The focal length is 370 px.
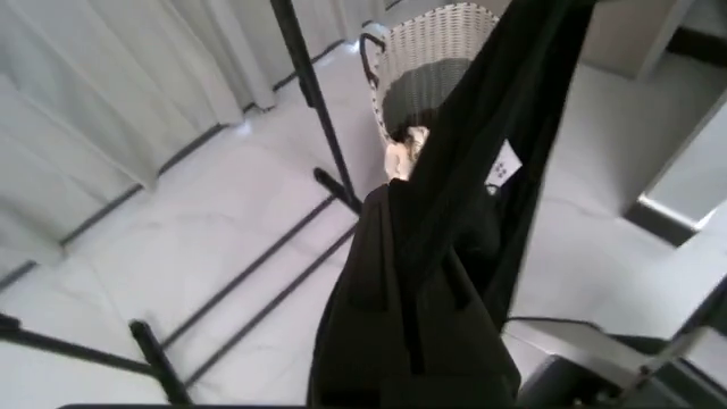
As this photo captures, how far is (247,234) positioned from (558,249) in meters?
0.948

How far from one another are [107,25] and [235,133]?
53.4 cm

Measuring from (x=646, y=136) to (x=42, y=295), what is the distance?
2.035m

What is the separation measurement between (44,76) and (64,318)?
0.733 m

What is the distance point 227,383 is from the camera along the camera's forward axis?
0.974 metres

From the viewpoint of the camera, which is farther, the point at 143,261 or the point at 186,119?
the point at 186,119

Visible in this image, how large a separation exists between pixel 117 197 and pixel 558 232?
150.4cm

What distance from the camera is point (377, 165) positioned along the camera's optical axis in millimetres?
1296

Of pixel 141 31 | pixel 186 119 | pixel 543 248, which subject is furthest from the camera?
pixel 186 119

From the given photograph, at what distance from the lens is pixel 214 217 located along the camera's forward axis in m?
1.283

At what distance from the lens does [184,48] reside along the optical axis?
4.165 feet

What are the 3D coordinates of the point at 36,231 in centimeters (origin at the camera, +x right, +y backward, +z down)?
(-106.8, -121.0, 7.9)

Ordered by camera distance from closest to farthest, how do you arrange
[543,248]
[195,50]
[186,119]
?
[543,248], [195,50], [186,119]

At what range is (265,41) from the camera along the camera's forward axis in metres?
1.437

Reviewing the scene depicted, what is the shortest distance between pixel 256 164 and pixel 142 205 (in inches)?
17.44

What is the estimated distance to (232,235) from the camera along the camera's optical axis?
48.53 inches

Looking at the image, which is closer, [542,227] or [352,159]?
[542,227]

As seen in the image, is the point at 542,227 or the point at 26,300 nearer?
the point at 542,227

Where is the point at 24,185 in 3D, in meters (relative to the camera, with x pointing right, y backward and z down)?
(-1.067, -1.164, -0.068)

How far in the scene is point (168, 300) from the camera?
1.137m

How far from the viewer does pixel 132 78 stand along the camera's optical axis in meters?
1.221

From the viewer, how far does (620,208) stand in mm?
1063

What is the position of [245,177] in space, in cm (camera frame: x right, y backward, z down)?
(-42.4, -136.5, -10.7)
